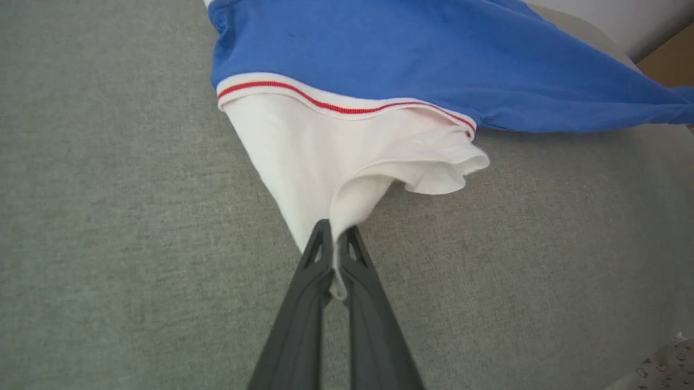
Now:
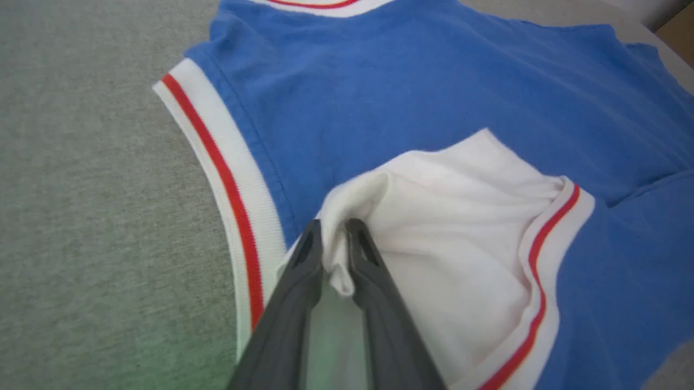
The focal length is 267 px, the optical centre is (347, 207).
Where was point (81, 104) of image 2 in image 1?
[158, 16]
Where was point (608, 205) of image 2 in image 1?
[504, 128]
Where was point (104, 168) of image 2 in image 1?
[171, 50]
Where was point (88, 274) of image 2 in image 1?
[158, 96]
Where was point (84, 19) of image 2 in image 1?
out of view
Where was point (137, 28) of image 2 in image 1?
out of view
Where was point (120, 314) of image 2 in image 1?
[174, 116]
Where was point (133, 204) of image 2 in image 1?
[186, 69]
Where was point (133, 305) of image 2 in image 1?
[182, 114]
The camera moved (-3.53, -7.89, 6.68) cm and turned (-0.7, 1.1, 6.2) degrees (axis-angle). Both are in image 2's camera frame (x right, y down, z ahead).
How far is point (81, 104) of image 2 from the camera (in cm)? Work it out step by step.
Same point in image 1: (158, 16)
Lens distortion: too large to triangulate
Estimated depth: about 11.4 cm
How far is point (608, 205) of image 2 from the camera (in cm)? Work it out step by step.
Same point in image 1: (504, 128)
Lens distortion: too large to triangulate
Estimated depth: about 14.8 cm
